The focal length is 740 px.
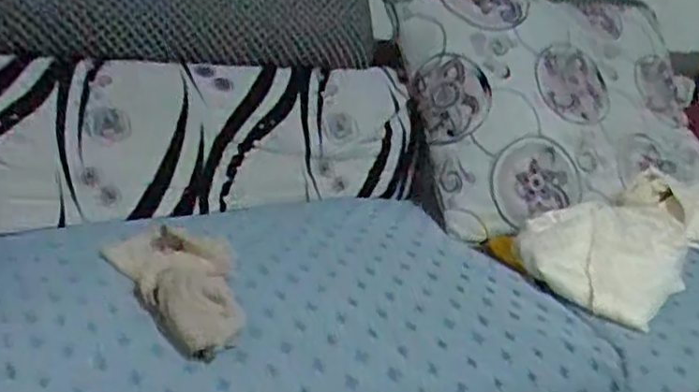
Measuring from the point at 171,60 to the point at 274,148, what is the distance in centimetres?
24.4

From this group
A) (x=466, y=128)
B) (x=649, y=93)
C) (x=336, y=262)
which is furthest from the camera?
(x=649, y=93)

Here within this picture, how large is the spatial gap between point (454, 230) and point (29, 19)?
0.790 metres

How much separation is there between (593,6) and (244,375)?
1.128 metres

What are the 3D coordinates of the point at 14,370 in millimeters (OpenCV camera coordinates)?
(-368, 192, 850)

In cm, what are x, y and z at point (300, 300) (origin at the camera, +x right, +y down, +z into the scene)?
(-6.1, 13.3, 94.6)

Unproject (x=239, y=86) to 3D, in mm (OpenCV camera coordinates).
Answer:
(-194, -195, 1322)

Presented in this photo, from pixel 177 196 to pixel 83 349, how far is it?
427mm

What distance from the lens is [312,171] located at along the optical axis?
147.4 centimetres

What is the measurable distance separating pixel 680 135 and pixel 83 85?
1.303m

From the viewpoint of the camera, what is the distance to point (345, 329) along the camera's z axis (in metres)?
1.018

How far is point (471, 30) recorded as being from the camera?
4.816 ft

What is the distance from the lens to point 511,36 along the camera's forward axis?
1.487 metres

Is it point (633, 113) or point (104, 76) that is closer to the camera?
point (104, 76)

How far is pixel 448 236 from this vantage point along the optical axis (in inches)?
50.60

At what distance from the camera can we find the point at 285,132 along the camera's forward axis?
139.4 centimetres

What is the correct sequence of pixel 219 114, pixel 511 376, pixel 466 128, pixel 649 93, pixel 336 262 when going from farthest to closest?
pixel 649 93 → pixel 466 128 → pixel 219 114 → pixel 336 262 → pixel 511 376

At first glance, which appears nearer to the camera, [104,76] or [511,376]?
[511,376]

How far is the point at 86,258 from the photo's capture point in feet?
3.521

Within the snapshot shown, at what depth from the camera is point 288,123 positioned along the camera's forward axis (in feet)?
4.590

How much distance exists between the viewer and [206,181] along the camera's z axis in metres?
1.325

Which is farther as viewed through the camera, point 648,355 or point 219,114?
point 219,114

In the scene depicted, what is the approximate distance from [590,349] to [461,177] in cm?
43.5
